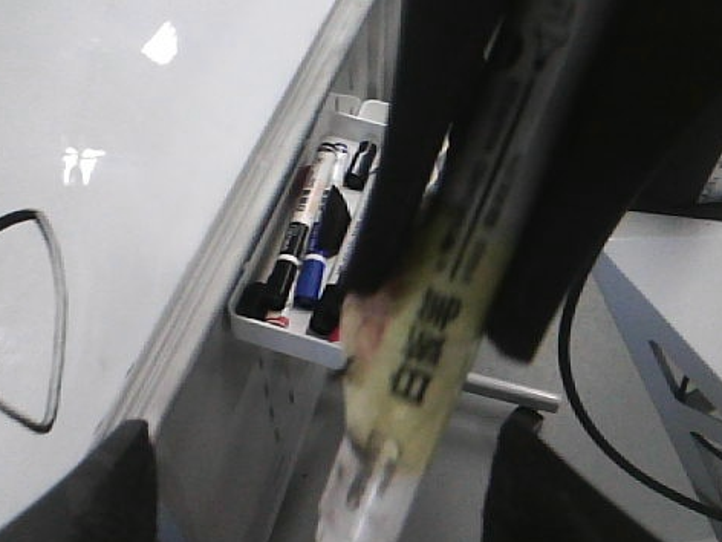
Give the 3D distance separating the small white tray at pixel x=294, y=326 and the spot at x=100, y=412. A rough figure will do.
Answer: 24 cm
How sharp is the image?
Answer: The object in the foreground is blurry, while the background is somewhat clearer but still grainy.
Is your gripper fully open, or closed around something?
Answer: Closed around something
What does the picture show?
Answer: Your dark gripper is holding a pen-like object with a yellowish label and dark characters beside a whiteboard, with a white tray of markers behind it.
